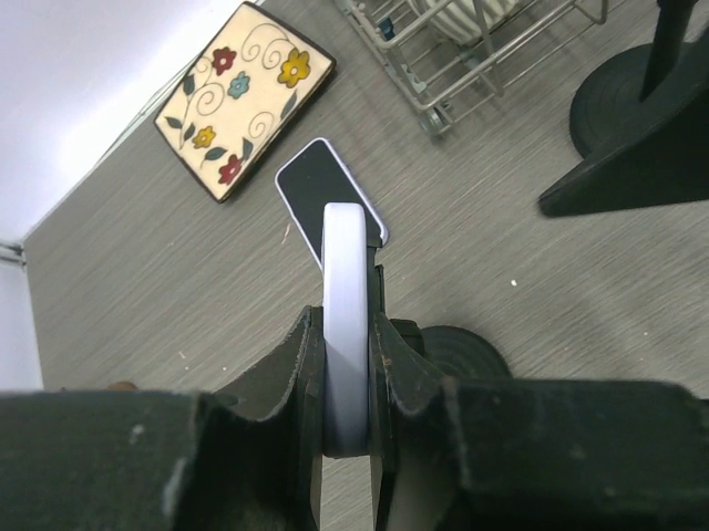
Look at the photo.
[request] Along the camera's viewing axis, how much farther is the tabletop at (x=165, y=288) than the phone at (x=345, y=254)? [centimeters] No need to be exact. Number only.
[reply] 40
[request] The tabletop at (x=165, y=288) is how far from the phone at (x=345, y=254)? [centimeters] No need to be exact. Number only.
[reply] 46
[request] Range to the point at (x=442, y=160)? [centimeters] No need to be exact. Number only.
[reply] 41
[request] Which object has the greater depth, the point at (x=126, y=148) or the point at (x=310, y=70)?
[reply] point at (x=126, y=148)
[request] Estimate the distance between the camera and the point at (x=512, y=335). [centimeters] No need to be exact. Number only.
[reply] 34
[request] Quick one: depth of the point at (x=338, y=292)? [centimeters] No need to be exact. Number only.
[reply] 13
